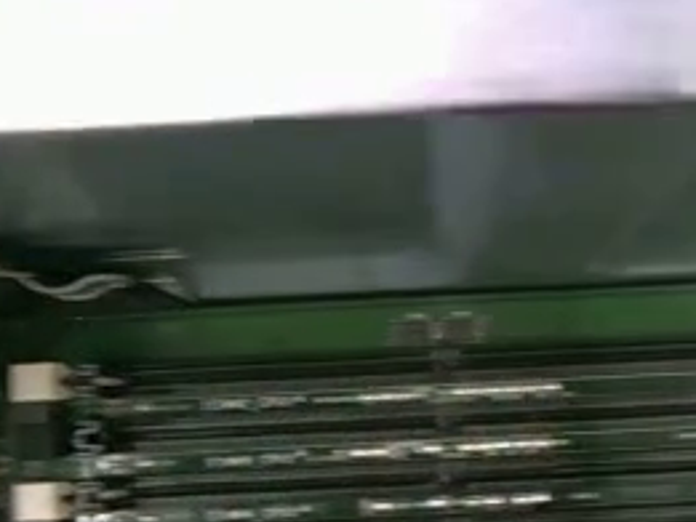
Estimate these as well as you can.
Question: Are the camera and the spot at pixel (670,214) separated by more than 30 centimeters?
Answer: No.

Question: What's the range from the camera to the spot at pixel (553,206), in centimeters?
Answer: Approximately 13.5 centimeters.

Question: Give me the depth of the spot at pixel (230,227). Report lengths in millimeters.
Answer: Approximately 151 millimeters.

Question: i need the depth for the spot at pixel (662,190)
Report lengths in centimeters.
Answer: Approximately 12.5 centimeters.

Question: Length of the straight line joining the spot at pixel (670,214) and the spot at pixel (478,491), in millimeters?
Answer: Approximately 72 millimeters.

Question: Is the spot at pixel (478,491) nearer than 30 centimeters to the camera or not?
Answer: Yes.

